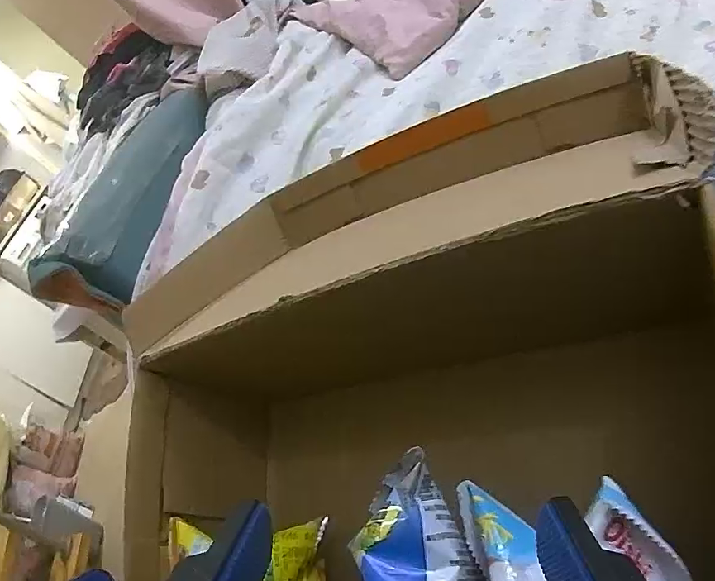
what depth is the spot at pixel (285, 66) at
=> Close to 70 centimeters.
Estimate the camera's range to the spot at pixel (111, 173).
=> Looks like 61 centimeters.
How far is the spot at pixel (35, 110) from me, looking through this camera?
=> I'd say 248 centimeters.
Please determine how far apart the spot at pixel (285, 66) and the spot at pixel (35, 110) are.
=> I'd say 266 centimeters.
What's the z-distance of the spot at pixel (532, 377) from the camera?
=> 23 centimeters or so.
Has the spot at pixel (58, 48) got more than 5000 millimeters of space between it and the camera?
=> no
